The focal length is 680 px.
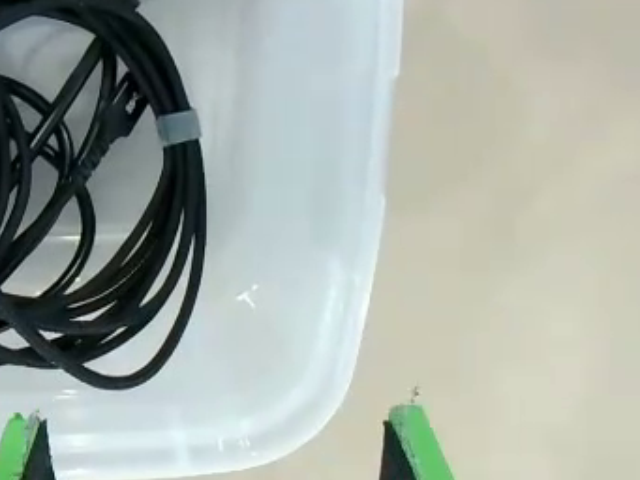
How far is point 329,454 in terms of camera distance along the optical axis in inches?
13.84

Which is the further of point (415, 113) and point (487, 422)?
point (487, 422)

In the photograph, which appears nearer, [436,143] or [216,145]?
[216,145]

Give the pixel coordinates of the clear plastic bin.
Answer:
[366, 119]

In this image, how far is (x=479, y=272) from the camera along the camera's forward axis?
348 mm

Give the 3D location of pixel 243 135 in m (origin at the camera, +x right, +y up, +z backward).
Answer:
(-0.031, 0.043, -0.274)

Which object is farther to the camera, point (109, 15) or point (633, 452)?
point (633, 452)

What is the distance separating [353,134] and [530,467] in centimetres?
29.9

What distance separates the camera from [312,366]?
206 mm

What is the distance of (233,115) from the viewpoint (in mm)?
275

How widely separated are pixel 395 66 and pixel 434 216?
0.154 meters

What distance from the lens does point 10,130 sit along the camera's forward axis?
0.207 metres

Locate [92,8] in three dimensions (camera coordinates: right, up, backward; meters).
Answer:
(-0.070, 0.074, -0.198)

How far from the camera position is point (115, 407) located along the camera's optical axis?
301mm

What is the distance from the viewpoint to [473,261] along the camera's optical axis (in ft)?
1.132

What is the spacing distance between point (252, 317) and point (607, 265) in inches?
8.24

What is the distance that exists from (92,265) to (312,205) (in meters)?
0.116

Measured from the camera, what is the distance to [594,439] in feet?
1.355
